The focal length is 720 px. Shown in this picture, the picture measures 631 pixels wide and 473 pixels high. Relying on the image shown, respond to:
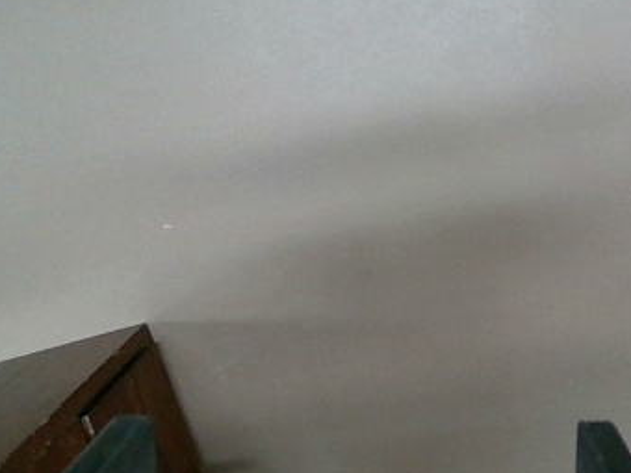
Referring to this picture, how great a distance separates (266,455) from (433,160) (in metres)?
0.262

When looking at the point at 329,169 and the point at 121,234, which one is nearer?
the point at 329,169

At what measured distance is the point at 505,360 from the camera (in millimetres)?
528

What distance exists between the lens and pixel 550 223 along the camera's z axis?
0.496 metres

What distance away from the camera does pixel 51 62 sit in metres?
0.520

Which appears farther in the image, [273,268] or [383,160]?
[273,268]

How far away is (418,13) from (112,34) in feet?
0.696

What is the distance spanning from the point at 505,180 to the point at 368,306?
136mm

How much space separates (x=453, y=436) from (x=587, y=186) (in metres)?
0.214

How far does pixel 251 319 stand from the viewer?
549 millimetres

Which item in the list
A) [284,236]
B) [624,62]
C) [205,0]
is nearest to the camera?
[624,62]

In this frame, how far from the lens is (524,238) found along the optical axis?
1.645ft

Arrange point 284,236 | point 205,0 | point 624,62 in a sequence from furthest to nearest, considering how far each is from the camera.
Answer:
point 284,236, point 205,0, point 624,62

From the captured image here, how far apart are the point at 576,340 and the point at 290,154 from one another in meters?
0.247

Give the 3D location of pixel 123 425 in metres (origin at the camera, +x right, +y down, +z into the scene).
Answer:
(-0.037, 0.036, 0.150)

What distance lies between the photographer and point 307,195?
0.517m

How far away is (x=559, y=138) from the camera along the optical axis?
47.9cm

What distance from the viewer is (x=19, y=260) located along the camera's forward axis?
1.852ft

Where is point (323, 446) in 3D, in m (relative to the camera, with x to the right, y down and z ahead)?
(0.008, 0.158, 0.568)

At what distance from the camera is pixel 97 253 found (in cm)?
55.3

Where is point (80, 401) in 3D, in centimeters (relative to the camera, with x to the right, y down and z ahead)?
(-13.7, 9.6, 45.9)

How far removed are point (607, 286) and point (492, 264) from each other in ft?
0.279

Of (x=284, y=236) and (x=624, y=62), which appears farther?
(x=284, y=236)
